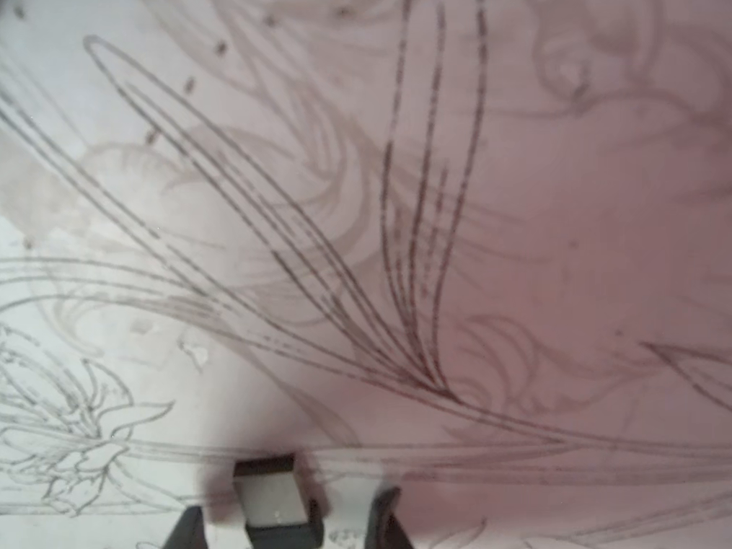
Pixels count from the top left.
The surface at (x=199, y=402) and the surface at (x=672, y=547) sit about 92 millimeters from each other.
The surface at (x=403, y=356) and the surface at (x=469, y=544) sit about 46 millimeters from each other.
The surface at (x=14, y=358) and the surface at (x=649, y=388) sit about 103 millimeters from each other.
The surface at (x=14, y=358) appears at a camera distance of 75 millimeters.
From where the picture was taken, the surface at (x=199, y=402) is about 81 millimeters away.
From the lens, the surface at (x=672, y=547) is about 104 millimeters away.
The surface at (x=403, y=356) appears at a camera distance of 79 millimeters.
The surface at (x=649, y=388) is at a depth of 84 millimeters.
